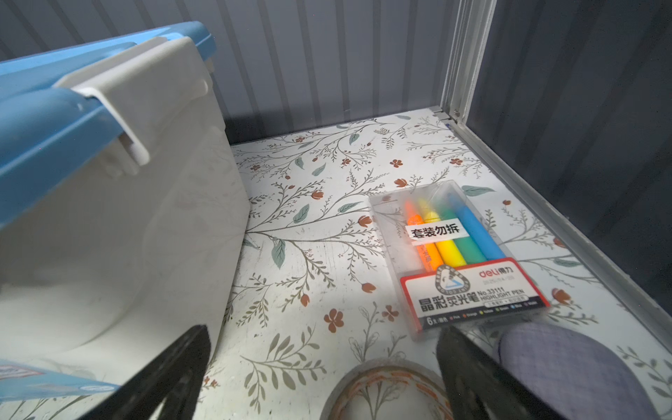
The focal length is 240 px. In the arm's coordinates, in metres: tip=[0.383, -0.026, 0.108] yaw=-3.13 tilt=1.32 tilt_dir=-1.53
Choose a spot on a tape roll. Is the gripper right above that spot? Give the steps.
Tape roll: at (385, 393)
Where the gripper would land: (336, 389)
Error right in the image ≈ 0.031 m
Error up in the image ≈ 0.002 m
Image right, in the arm's axes = (cos(yaw), sin(yaw)) = (cos(-3.13), sin(-3.13)) = (-1.000, -0.012)
Image up, in the arm's axes = (-sin(yaw), cos(yaw)) = (0.012, -1.000)
Move = error right × image right + error up × image up = 0.031 × (-1.000, -0.012) + 0.002 × (0.012, -1.000) = (-0.031, -0.002) m
Goal = tip + move = (0.383, -0.026) + (-0.031, -0.002) = (0.352, -0.028) m
Distance to move = √((-0.031)² + (-0.002)²) = 0.031 m
Lined up (within 0.02 m)? 0.031 ≥ 0.02, so no
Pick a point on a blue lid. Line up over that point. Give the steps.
Blue lid: at (67, 145)
Where the gripper would land: (336, 389)
Error right in the image ≈ -0.073 m
Error up in the image ≈ 0.031 m
Image right, in the arm's axes = (cos(yaw), sin(yaw)) = (cos(-3.13), sin(-3.13)) = (-1.000, -0.012)
Image up, in the arm's axes = (-sin(yaw), cos(yaw)) = (0.012, -1.000)
Move = error right × image right + error up × image up = -0.073 × (-1.000, -0.012) + 0.031 × (0.012, -1.000) = (0.073, -0.030) m
Goal = tip + move = (0.383, -0.026) + (0.073, -0.030) = (0.456, -0.056) m
Distance to move = √(0.073² + (-0.030)²) = 0.079 m
Lined up to begin with (within 0.02 m)? 0.079 ≥ 0.02, so no
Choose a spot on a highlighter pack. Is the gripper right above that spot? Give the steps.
Highlighter pack: at (461, 251)
Where the gripper would land: (336, 389)
Error right in the image ≈ 0.111 m
Error up in the image ≈ 0.087 m
Image right, in the arm's axes = (cos(yaw), sin(yaw)) = (cos(-3.13), sin(-3.13)) = (-1.000, -0.012)
Image up, in the arm's axes = (-sin(yaw), cos(yaw)) = (0.012, -1.000)
Move = error right × image right + error up × image up = 0.111 × (-1.000, -0.012) + 0.087 × (0.012, -1.000) = (-0.110, -0.088) m
Goal = tip + move = (0.383, -0.026) + (-0.110, -0.088) = (0.273, -0.114) m
Distance to move = √((-0.110)² + (-0.088)²) = 0.141 m
Lined up (within 0.02 m)? 0.141 ≥ 0.02, so no
